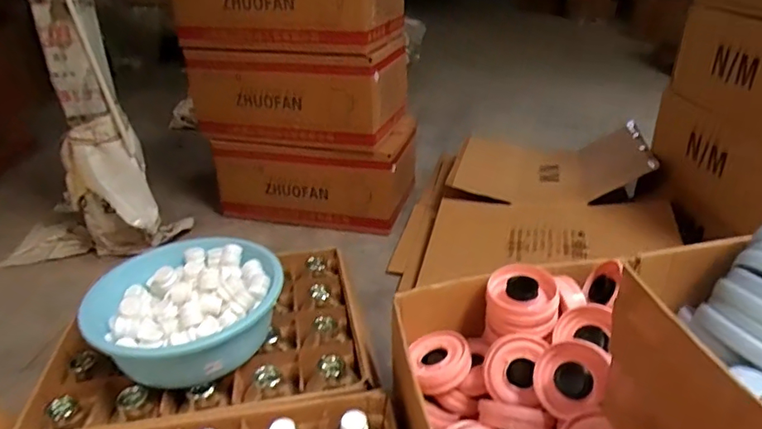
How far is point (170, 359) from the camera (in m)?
0.983
